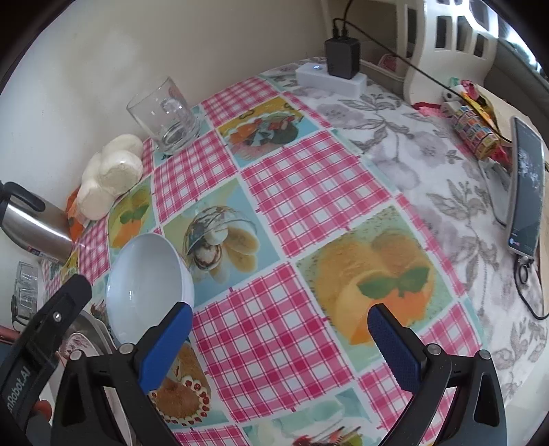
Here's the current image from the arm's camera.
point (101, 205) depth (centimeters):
26.7
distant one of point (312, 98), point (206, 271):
point (312, 98)
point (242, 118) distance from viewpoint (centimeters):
28.0
